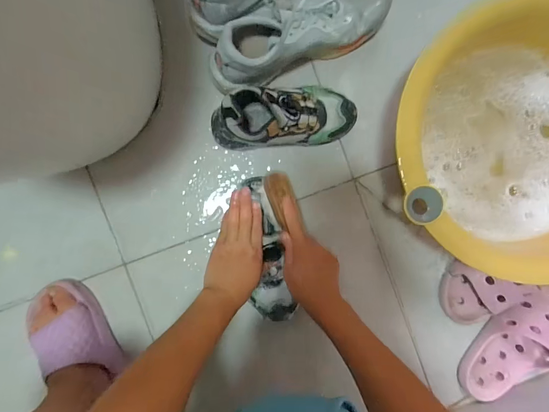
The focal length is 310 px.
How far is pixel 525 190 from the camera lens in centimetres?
46.8

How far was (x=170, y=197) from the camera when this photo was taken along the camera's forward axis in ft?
1.661

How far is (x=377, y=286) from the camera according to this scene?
52.6 centimetres

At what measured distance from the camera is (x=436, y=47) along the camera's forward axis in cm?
36.5

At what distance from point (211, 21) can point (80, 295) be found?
1.489 feet

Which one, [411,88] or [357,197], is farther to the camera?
[357,197]

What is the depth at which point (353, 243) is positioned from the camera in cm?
52.9

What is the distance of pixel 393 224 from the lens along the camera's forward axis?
1.711 ft

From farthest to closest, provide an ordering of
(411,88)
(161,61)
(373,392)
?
1. (161,61)
2. (411,88)
3. (373,392)

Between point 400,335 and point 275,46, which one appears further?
point 400,335

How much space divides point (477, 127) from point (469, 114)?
2.3cm

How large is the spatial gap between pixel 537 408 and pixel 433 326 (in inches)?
9.58

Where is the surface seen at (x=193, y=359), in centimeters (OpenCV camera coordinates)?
(-7.9, 15.0, 30.9)

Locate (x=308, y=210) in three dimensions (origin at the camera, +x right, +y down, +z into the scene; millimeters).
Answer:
(57, 7, 537)

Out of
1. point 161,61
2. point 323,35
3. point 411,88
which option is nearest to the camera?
point 411,88

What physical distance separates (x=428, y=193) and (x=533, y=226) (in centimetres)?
21.0

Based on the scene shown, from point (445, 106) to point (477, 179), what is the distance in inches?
4.68

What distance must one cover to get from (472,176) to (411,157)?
14.2 centimetres

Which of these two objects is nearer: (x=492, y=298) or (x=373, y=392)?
(x=373, y=392)

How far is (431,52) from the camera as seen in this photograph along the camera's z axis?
0.367 meters

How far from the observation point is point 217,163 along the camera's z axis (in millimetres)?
516

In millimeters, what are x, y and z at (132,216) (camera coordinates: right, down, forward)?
(-229, 17, 508)

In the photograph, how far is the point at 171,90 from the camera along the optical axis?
50.4 cm
